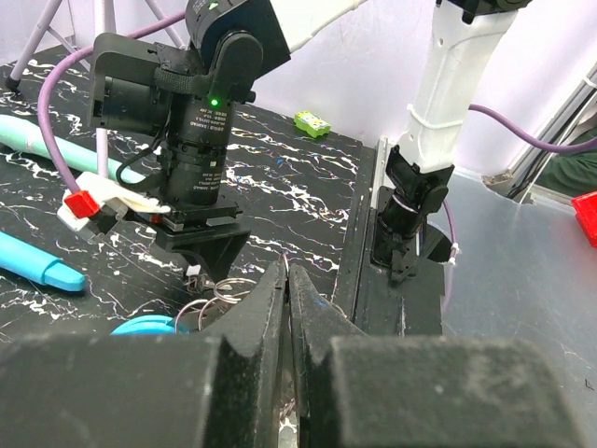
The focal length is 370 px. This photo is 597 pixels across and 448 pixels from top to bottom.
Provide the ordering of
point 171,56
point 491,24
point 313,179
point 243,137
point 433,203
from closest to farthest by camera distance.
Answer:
1. point 171,56
2. point 491,24
3. point 433,203
4. point 313,179
5. point 243,137

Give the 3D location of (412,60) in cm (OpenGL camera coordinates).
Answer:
(23.2, 31.9, -69.5)

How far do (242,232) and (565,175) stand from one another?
85.8 centimetres

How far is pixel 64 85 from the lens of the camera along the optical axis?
683 mm

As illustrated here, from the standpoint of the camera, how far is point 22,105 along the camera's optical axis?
0.613 m

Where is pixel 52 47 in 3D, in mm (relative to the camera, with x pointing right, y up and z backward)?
(-516, 388, -779)

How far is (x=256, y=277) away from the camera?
1.544 ft

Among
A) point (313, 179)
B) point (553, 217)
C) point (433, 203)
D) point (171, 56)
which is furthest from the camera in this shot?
point (553, 217)

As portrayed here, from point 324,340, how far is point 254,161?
59.7 centimetres

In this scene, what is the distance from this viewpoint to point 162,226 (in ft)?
1.048

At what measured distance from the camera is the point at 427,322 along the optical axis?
484mm

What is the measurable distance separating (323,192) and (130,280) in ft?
1.120

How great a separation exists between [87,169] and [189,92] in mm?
320

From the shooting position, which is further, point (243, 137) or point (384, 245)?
point (243, 137)

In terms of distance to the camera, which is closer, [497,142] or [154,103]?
[154,103]

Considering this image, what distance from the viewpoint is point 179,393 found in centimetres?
3.0

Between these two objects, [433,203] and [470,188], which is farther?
[470,188]

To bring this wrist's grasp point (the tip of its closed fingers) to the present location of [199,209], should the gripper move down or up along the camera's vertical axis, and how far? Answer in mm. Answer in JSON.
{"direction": "up", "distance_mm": 34}

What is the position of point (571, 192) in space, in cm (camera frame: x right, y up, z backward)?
(64.3, 7.9, -82.9)

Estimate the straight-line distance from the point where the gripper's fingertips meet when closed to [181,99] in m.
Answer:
0.197

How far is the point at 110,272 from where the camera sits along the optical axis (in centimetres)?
42.6

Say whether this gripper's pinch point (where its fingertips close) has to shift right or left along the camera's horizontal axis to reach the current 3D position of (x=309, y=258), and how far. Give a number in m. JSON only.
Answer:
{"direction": "right", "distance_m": 0.027}

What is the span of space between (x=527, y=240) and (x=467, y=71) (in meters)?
0.424

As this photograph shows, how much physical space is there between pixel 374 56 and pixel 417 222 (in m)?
0.356

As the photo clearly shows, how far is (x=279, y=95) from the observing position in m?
0.796

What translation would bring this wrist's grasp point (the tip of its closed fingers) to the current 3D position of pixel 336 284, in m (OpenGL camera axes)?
(0.062, -0.059, -0.347)

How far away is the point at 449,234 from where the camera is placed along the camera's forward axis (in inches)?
24.92
